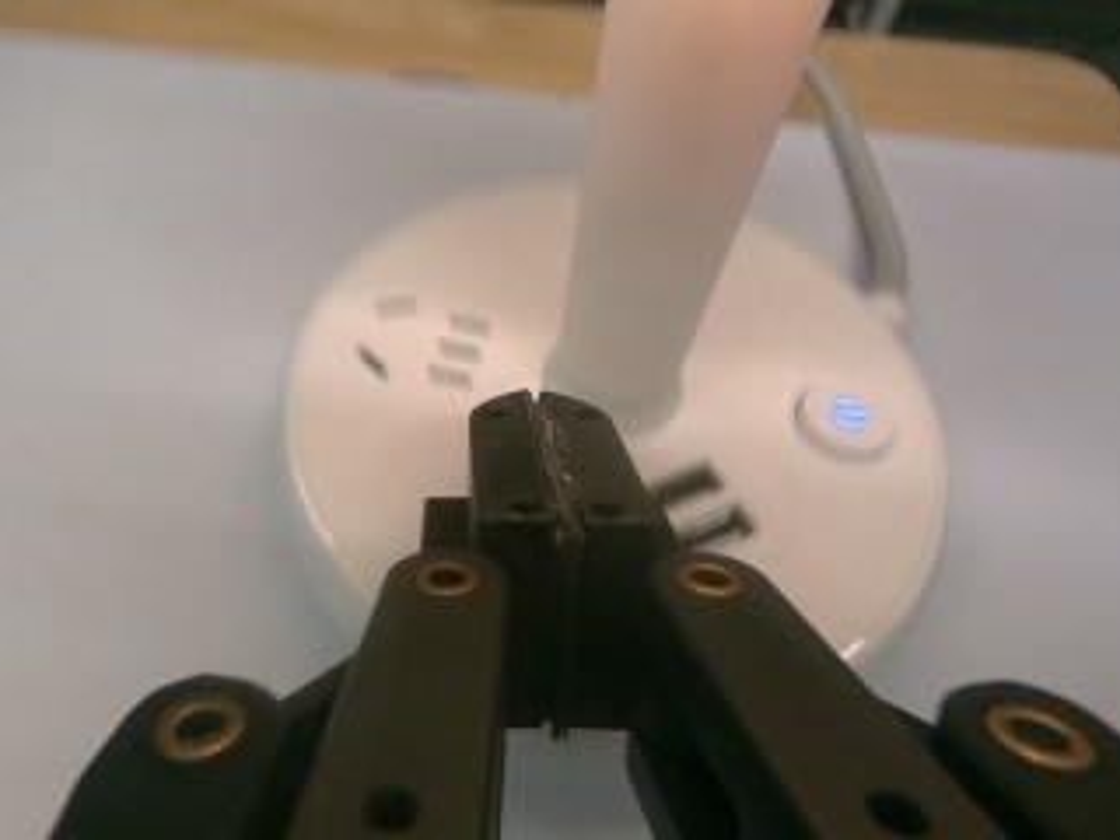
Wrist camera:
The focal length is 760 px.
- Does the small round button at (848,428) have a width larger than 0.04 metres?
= No.
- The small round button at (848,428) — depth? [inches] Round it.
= 5
